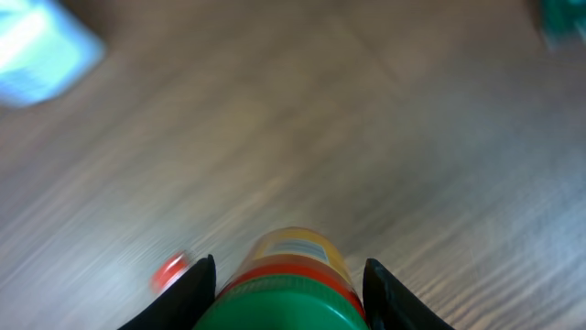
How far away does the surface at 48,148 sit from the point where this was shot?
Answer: about 31.0 cm
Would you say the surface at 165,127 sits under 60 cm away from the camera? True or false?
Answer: true
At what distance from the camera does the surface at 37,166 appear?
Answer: about 30.9 cm
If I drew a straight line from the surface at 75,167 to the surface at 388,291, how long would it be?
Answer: about 33.9 cm
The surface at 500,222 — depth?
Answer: about 25.4 cm
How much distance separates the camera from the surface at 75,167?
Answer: about 30.4 cm
